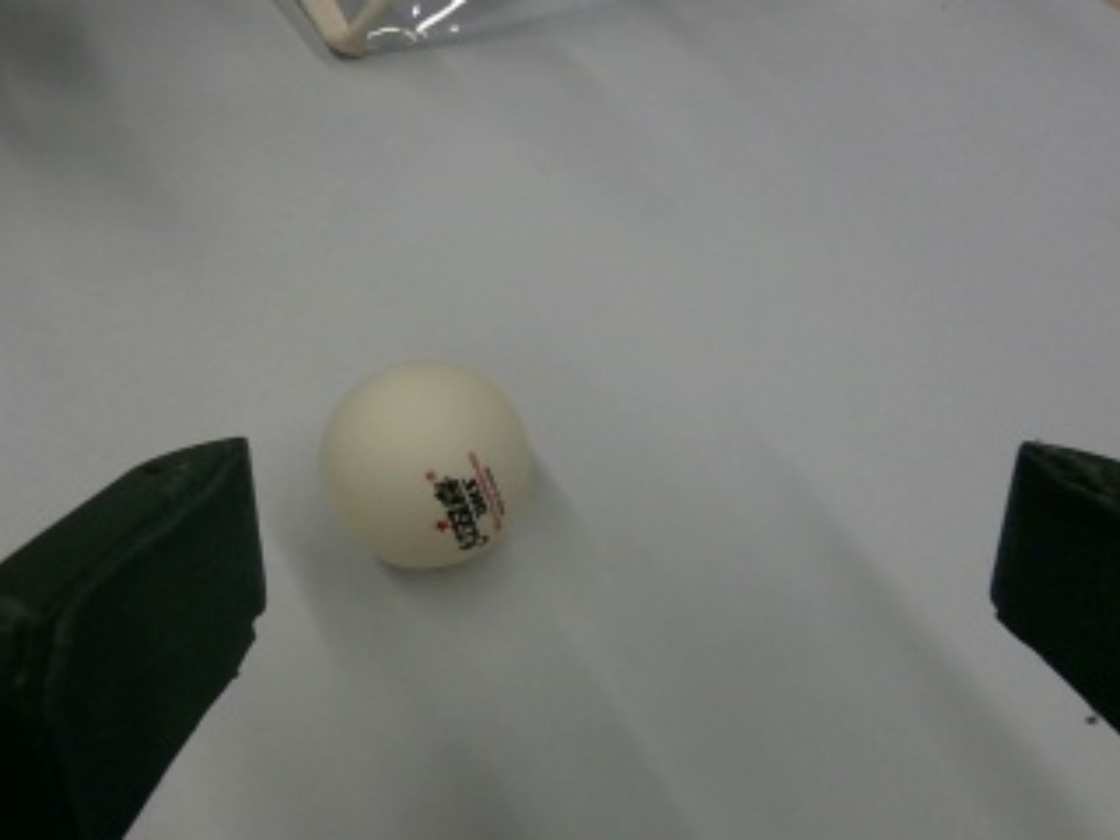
Prompt: Grasp planning: width of the ping-pong ball at (x=425, y=456)? Answer in metres. Roughly is fine. Reply in plain English.
Response: Approximately 0.04 m.

